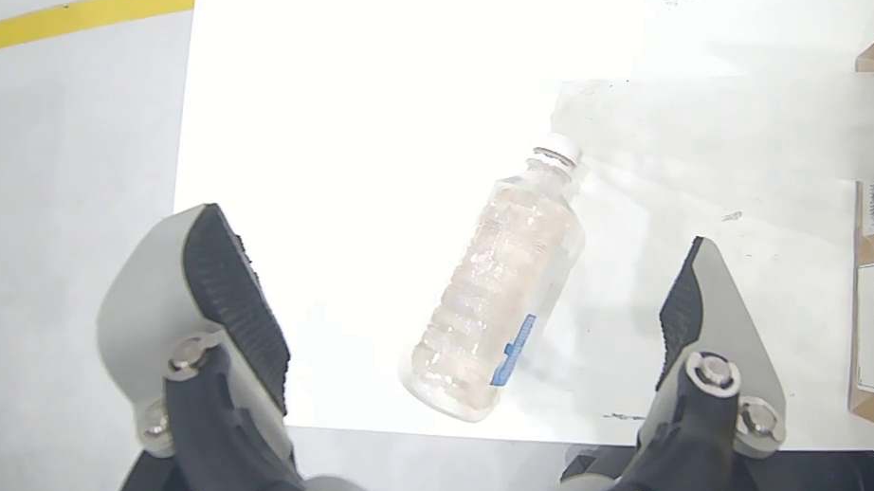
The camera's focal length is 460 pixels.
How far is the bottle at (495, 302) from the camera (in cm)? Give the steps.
Actual span ≈ 18.9 cm
Endpoints: (442, 410), (574, 143)
Span in the image = √((574 − 442)² + (410 − 143)²) = 298 px
Depth = focal length × actual span / span in the image = 460 × 18.9 / 298 = 29.2 cm
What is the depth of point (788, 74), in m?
0.303
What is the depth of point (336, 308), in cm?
34.0
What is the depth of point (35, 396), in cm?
109.5
